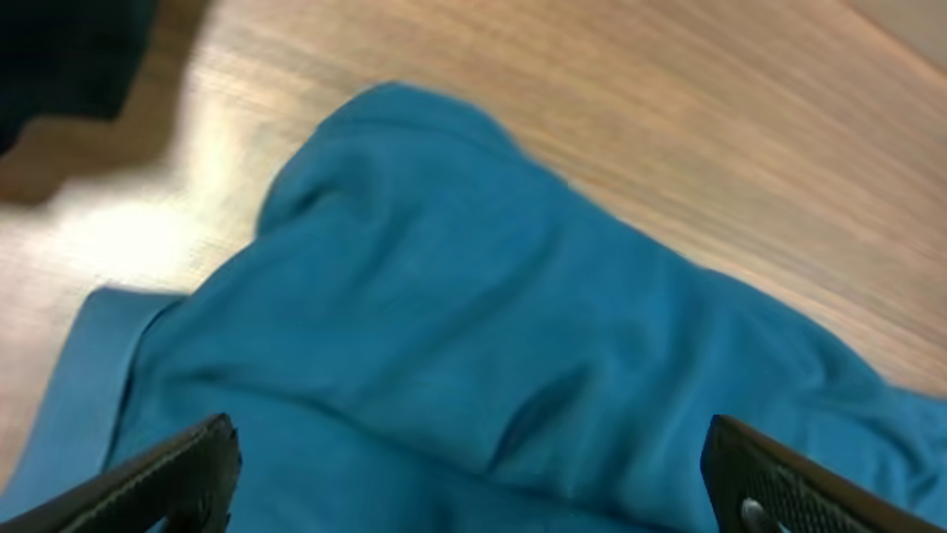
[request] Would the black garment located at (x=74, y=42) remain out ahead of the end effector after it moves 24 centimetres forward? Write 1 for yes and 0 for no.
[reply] 0
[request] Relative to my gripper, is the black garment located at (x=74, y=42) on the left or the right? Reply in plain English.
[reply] In the photo, the black garment located at (x=74, y=42) is found to the left of the gripper.
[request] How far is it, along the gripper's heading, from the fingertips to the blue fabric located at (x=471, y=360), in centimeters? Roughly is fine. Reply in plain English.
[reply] For the fingertips to be even with the blue fabric located at (x=471, y=360), the arm must advance 15 centimetres.
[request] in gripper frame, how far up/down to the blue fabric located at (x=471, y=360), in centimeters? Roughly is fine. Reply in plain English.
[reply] The up/down move of the end effector in its own frame that lines it up with the blue fabric located at (x=471, y=360) is 9 centimetres down.
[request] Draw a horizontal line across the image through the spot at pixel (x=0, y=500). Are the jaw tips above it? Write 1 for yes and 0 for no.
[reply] 1.
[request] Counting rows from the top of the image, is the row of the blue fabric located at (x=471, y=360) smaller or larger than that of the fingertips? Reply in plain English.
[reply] The row number is smaller for the blue fabric located at (x=471, y=360).
